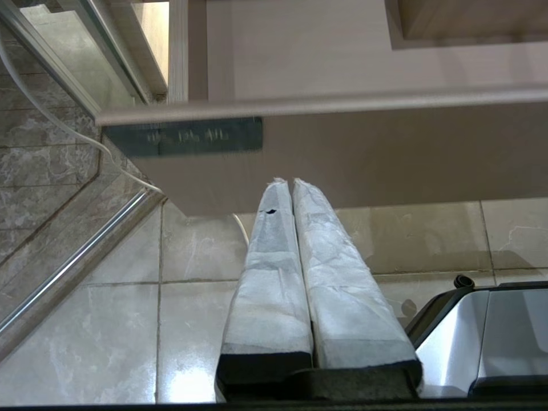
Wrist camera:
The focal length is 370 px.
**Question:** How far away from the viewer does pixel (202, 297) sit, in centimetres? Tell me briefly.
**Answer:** Seen from the camera, pixel (202, 297) lies at a depth of 62.3 centimetres.

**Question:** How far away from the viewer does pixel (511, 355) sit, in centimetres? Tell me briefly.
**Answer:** Seen from the camera, pixel (511, 355) lies at a depth of 39.2 centimetres.

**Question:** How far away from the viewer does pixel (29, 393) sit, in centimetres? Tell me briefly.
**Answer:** Seen from the camera, pixel (29, 393) lies at a depth of 57.3 centimetres.

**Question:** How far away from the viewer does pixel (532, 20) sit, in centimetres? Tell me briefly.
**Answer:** Seen from the camera, pixel (532, 20) lies at a depth of 43.6 centimetres.

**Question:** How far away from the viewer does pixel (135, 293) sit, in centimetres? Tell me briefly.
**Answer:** Seen from the camera, pixel (135, 293) lies at a depth of 62.1 centimetres.

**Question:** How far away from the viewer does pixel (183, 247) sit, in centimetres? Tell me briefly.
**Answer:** Seen from the camera, pixel (183, 247) lies at a depth of 64.5 centimetres.

